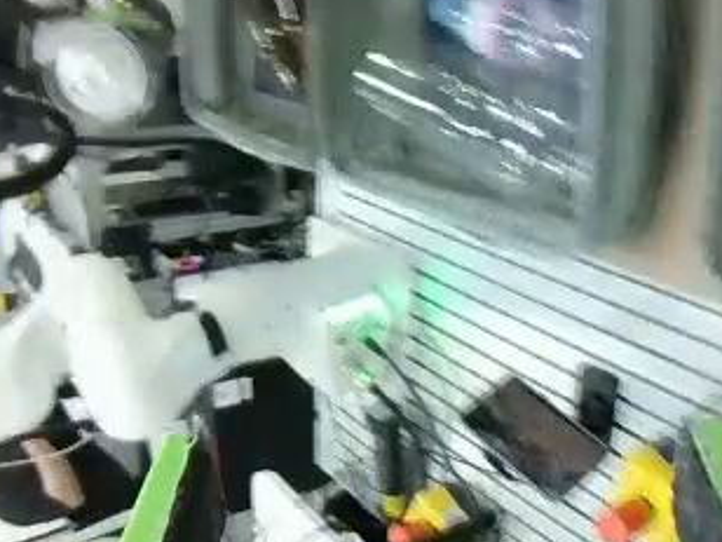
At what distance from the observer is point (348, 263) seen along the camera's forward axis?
1.085 meters

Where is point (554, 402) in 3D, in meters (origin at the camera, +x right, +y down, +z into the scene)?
(0.198, 0.137, 0.859)

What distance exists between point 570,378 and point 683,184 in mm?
360

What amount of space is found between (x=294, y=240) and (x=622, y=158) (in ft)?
7.737

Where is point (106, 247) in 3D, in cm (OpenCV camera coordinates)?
(-77.5, -6.6, 251.4)

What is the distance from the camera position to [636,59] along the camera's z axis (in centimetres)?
45.9

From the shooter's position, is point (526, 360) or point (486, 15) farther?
point (526, 360)

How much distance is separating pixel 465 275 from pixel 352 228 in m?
0.234

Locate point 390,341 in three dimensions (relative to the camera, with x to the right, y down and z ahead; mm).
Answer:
(37, 90, 1083)

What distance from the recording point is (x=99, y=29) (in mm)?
423

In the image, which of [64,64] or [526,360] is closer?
[64,64]

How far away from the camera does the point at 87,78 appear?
42.9 cm

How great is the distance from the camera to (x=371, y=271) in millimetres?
1088

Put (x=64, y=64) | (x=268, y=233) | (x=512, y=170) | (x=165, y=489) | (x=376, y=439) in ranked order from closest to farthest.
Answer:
(x=165, y=489) < (x=64, y=64) < (x=512, y=170) < (x=376, y=439) < (x=268, y=233)

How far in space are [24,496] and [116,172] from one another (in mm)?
1150

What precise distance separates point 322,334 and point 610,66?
2.151ft

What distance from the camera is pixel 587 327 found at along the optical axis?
2.636ft

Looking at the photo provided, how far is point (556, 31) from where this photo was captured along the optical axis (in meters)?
0.569

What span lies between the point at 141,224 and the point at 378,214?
5.352ft

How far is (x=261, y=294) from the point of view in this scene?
1.038 metres

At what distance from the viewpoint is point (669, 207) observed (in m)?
0.524

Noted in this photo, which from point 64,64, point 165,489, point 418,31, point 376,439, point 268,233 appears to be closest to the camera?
point 165,489

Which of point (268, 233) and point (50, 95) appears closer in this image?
point (50, 95)
